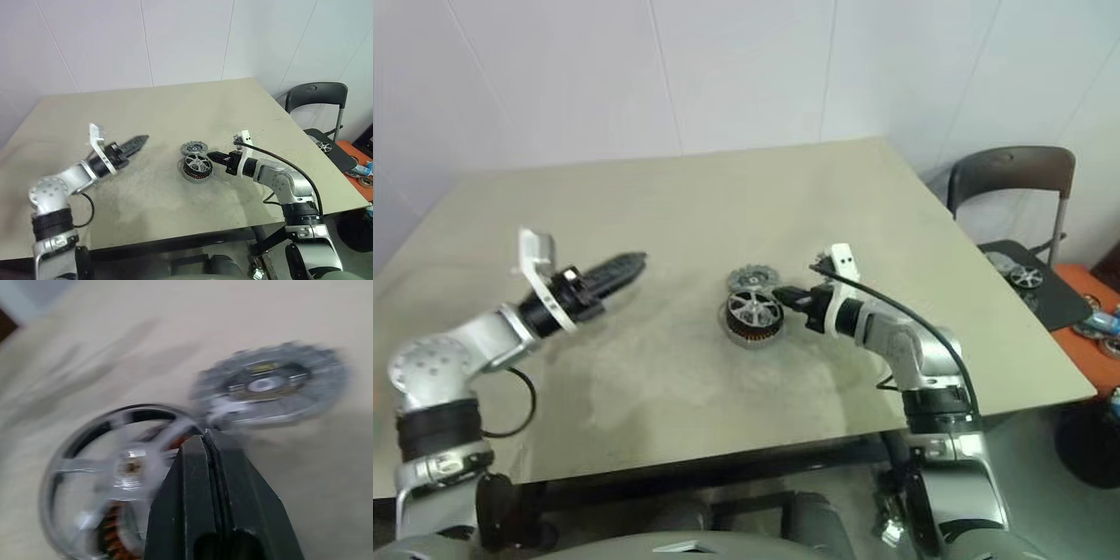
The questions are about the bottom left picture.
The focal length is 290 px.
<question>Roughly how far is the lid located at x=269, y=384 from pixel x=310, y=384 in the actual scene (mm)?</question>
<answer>25 millimetres</answer>
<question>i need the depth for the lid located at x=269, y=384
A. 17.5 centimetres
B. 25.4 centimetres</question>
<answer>A</answer>
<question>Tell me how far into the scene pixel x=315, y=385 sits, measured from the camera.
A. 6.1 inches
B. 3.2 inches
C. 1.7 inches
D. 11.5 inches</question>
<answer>A</answer>
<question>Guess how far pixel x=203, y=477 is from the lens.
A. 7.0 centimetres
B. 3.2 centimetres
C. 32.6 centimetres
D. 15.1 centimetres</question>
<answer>A</answer>
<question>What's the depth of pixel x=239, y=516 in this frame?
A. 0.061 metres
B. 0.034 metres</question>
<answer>A</answer>
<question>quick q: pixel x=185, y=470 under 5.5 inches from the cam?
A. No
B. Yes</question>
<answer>B</answer>
